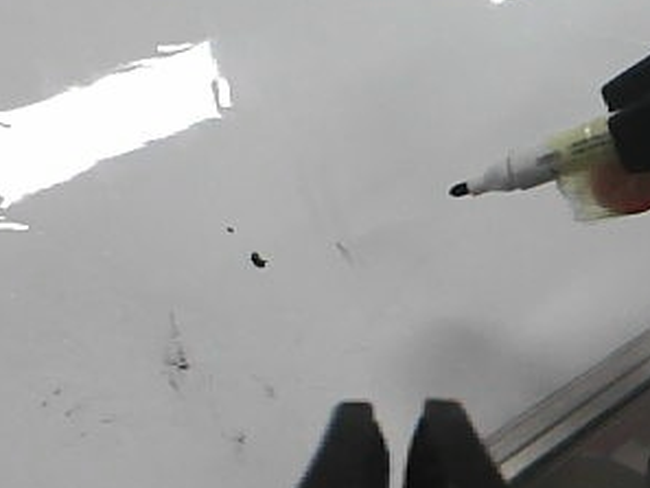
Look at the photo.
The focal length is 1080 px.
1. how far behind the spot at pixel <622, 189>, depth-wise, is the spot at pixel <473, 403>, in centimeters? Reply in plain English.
The distance from the camera to the spot at pixel <473, 403> minus the distance to the spot at pixel <622, 189> comes out to 6.9 cm.
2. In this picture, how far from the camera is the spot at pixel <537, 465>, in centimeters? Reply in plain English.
From the viewpoint of this photo, the spot at pixel <537, 465> is 42.2 cm away.
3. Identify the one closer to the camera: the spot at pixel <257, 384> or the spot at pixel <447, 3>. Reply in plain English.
Between the spot at pixel <257, 384> and the spot at pixel <447, 3>, the one more in the foreground is the spot at pixel <257, 384>.
